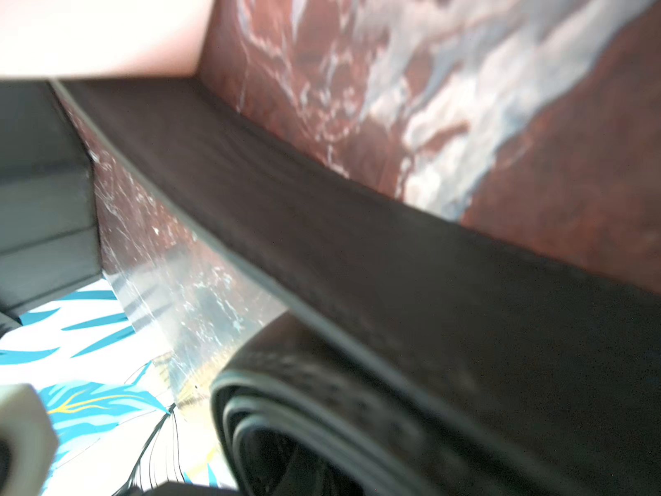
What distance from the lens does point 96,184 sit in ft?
0.82

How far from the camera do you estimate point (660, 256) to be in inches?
1.40

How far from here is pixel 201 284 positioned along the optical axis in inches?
6.53

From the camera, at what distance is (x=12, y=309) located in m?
0.37

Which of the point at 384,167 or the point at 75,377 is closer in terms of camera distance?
the point at 384,167

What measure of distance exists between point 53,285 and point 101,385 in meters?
0.21

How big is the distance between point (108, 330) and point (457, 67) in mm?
657

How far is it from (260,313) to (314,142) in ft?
0.27

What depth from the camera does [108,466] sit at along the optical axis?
1.581 ft

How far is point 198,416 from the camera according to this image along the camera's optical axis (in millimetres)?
367

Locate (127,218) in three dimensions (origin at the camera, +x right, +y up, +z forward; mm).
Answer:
(-158, 22, 224)

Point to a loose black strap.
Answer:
(381, 258)

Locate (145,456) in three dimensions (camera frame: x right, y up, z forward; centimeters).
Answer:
(-32.6, -34.5, 51.2)

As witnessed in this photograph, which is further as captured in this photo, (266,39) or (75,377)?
(75,377)

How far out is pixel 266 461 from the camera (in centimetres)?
8.3

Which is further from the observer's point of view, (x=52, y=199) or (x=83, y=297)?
(x=83, y=297)

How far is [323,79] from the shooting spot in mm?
60

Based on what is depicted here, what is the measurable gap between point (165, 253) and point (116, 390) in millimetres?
475
